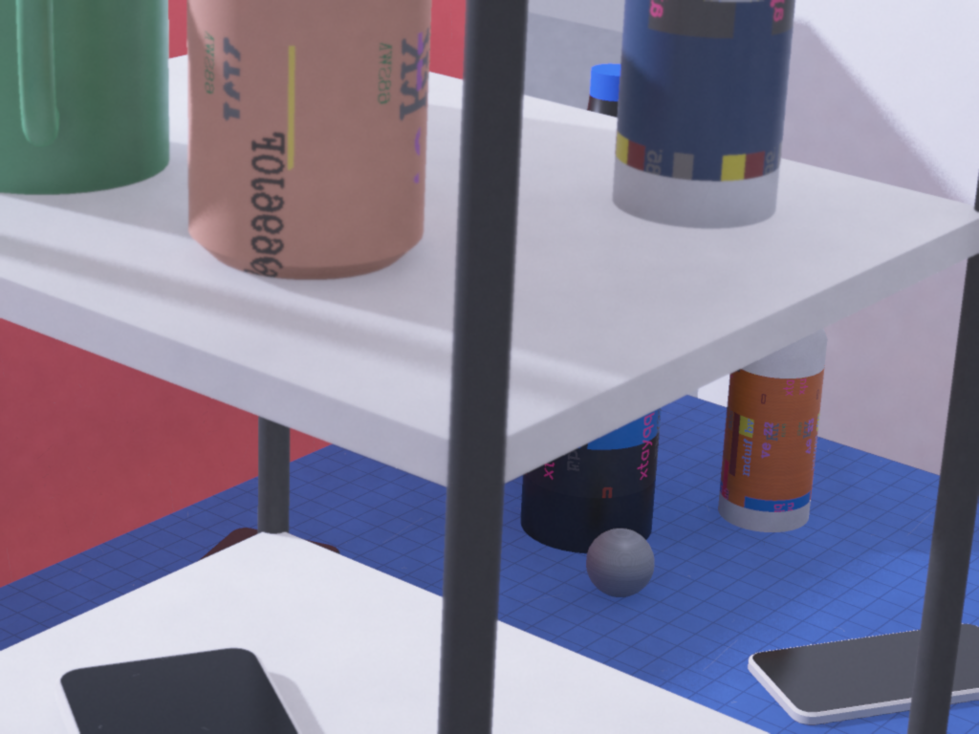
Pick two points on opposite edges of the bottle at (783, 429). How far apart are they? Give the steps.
Physical size ≈ 6.0 cm
Edge pixels: (725, 423), (817, 433)
Apparent size = √((817 − 725)² + (433 − 423)²) = 93 px
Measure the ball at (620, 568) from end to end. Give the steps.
Physical size ≈ 4.2 cm
Edge pixels: (620, 528), (620, 596)
Apparent size = 596 − 528 = 68 px
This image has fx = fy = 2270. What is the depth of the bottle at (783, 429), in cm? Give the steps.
Depth = focal length × physical size ÷ apparent size = 2270 × 6.0 ÷ 93 = 146.5 cm
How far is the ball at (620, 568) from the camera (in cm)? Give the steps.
Depth = focal length × physical size ÷ apparent size = 2270 × 4.2 ÷ 68 = 140.2 cm
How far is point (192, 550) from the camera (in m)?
1.454
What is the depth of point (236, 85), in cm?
60.6
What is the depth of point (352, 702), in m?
0.838
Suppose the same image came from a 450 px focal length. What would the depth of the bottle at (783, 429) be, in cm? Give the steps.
Depth = focal length × physical size ÷ apparent size = 450 × 6.0 ÷ 93 = 29.0 cm
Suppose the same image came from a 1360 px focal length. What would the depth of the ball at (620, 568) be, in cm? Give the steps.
Depth = focal length × physical size ÷ apparent size = 1360 × 4.2 ÷ 68 = 84.0 cm
